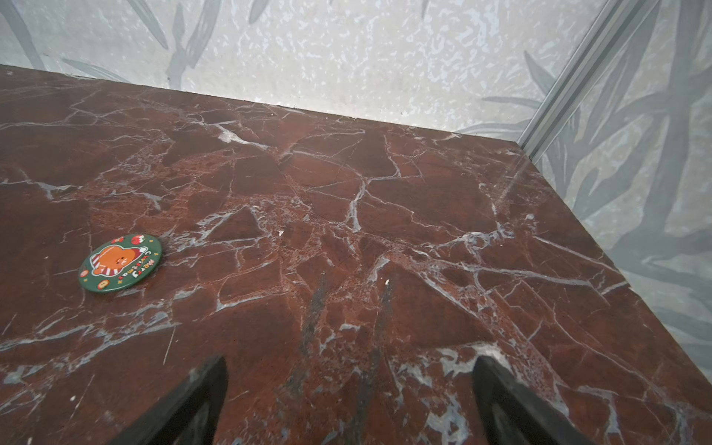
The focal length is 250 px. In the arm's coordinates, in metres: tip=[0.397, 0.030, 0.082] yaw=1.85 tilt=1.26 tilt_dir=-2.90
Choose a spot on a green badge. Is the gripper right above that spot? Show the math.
Green badge: at (124, 260)
Spot straight below the gripper: (328, 414)
Offset right in the picture ≈ -0.152 m
Offset up in the picture ≈ 0.082 m
Picture right, in the arm's axes = (cos(yaw), sin(yaw)) = (cos(1.85), sin(1.85)) = (-0.276, 0.961)
Picture up, in the arm's axes = (-sin(yaw), cos(yaw)) = (-0.961, -0.276)
Move = offset right * picture right + offset up * picture up = -0.152 * (-0.276, 0.961) + 0.082 * (-0.961, -0.276) = (-0.037, -0.169) m
New position = tip + move = (0.397, 0.030) + (-0.037, -0.169) = (0.360, -0.139) m
Distance to move = sqrt((-0.037)^2 + (-0.169)^2) = 0.173 m
Lined up (within 0.02 m)? 0.173 >= 0.02, so no
